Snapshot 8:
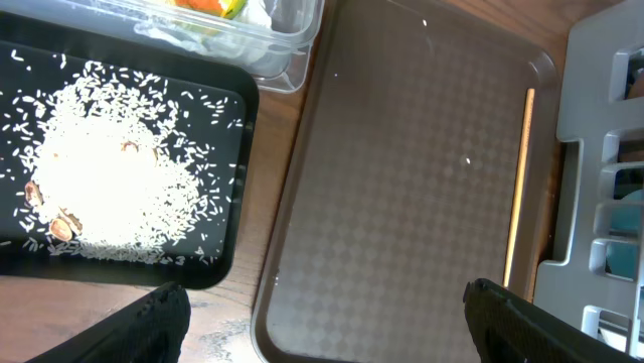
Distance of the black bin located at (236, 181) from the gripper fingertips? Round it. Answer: It measures 0.23 metres.
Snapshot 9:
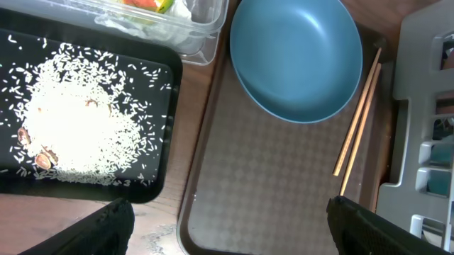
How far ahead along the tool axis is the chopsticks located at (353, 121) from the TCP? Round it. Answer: The chopsticks located at (353, 121) is 0.28 metres ahead.
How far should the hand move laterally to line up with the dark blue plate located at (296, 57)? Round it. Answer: Roughly 0.11 metres right for the dark blue plate located at (296, 57).
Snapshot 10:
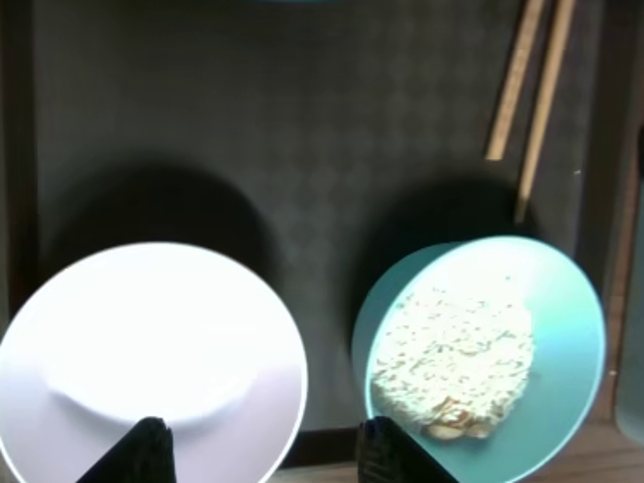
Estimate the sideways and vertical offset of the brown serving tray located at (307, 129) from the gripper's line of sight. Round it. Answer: Shift 0.02 metres right and 0.01 metres up.
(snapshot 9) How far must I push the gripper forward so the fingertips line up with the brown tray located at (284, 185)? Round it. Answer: Something like 0.21 metres.
